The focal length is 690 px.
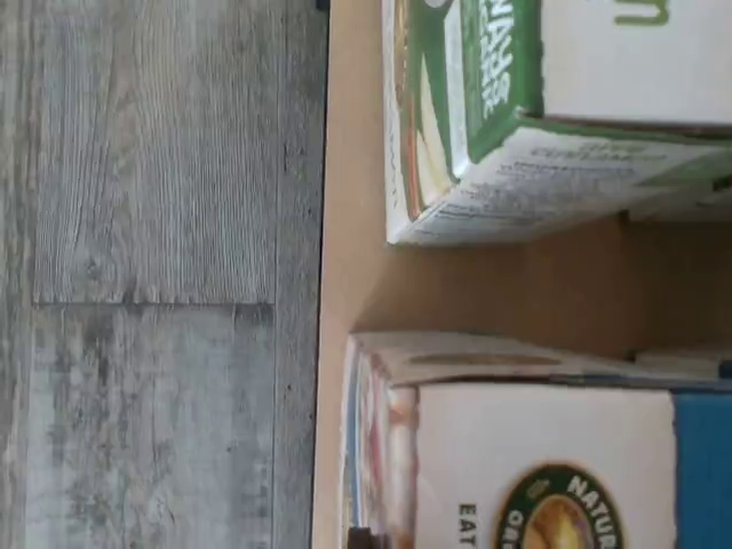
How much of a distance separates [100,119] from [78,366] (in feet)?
0.46

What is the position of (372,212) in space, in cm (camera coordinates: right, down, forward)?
(-0.2, -3.5, 31.8)

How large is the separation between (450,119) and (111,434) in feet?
0.98

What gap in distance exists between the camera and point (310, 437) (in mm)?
390

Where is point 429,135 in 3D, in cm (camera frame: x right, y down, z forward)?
(1.5, -4.2, 18.9)

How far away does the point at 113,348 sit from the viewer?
0.39 meters

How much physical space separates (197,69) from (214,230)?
0.306 ft

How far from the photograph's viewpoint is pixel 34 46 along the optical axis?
393 millimetres

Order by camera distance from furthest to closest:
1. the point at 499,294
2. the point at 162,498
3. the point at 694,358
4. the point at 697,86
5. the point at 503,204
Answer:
the point at 162,498, the point at 499,294, the point at 694,358, the point at 503,204, the point at 697,86

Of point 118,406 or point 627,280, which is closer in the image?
point 627,280

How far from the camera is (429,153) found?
0.19 meters

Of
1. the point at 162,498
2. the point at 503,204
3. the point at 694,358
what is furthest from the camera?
the point at 162,498

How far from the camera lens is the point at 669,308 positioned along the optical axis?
0.33 metres

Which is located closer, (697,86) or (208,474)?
(697,86)

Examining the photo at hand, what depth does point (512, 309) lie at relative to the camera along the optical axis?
318 mm

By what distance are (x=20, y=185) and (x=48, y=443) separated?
0.14m

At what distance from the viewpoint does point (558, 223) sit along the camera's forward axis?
232 mm

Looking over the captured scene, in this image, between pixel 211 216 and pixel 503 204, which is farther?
pixel 211 216

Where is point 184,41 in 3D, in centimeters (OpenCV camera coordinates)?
(-11.0, -14.0, 39.8)

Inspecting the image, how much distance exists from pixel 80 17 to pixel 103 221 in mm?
118

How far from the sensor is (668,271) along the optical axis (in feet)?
1.07

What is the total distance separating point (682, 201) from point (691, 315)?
0.256 feet

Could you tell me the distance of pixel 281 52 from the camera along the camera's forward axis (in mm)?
401
